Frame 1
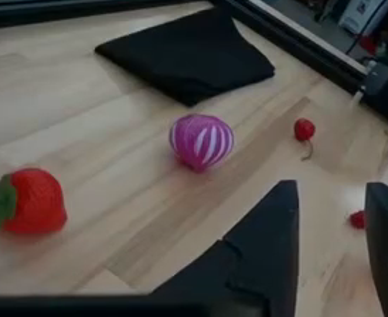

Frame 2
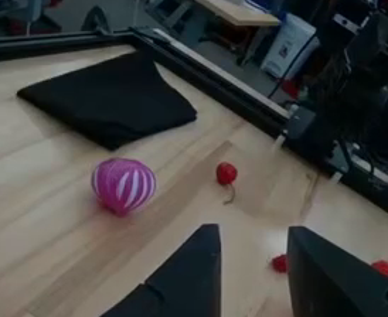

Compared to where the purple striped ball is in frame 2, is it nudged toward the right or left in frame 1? right
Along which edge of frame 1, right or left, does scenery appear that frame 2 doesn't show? left
